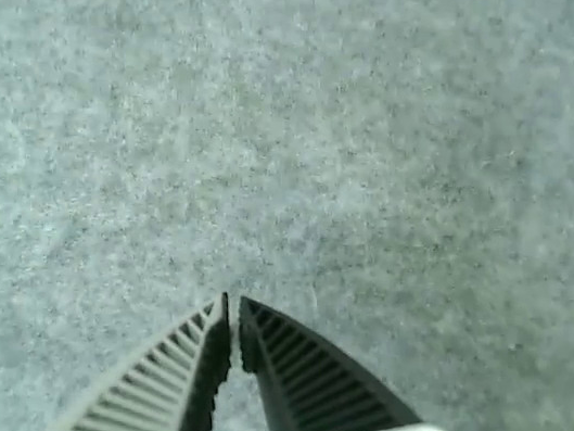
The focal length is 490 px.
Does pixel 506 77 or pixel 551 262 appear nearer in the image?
pixel 551 262

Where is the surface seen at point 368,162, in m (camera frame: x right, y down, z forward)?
(0.033, -0.022, 0.202)

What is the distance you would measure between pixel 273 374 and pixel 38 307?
128 millimetres

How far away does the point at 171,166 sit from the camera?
0.199 metres

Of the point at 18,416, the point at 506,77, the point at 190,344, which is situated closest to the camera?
the point at 190,344

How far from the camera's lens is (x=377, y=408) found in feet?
0.272

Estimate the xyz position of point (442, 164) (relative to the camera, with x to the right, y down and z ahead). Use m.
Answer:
(0.064, -0.021, 0.202)

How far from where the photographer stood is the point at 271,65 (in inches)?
8.31

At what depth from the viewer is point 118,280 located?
18.6 centimetres

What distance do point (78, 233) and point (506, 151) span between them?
0.575 feet

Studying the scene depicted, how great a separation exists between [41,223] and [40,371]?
0.056m

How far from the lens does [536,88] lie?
0.211m

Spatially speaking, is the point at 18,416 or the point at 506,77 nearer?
the point at 18,416

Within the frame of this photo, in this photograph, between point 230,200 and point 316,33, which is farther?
point 316,33

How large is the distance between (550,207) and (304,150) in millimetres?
101

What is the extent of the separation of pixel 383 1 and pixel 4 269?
193 millimetres

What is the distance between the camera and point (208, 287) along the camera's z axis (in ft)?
0.611

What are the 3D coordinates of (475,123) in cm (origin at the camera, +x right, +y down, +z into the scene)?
(7.9, -3.8, 20.7)

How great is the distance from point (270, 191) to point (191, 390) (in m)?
0.116

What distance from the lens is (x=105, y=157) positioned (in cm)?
19.9

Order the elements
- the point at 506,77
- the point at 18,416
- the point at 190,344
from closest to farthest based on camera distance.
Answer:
the point at 190,344 < the point at 18,416 < the point at 506,77

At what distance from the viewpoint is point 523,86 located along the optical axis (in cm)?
21.1

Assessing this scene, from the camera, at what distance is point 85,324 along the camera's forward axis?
0.597 ft
